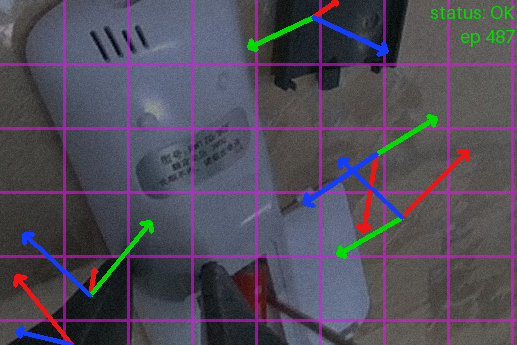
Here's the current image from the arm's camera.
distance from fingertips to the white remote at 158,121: 42mm
